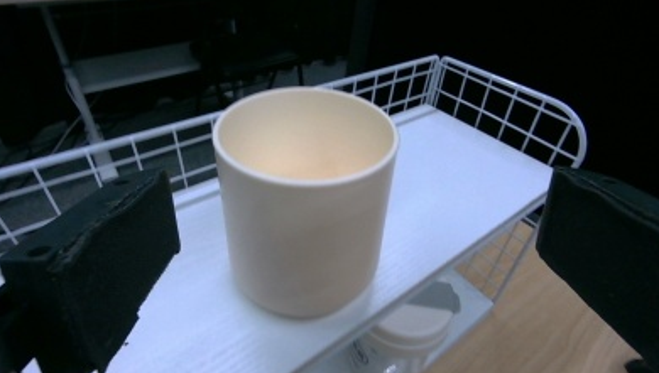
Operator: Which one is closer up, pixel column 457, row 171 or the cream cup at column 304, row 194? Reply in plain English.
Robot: Pretty sure it's the cream cup at column 304, row 194.
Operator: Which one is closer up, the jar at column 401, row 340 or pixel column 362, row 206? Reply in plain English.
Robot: Pretty sure it's pixel column 362, row 206.
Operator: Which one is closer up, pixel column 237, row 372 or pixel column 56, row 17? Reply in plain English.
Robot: Pretty sure it's pixel column 237, row 372.
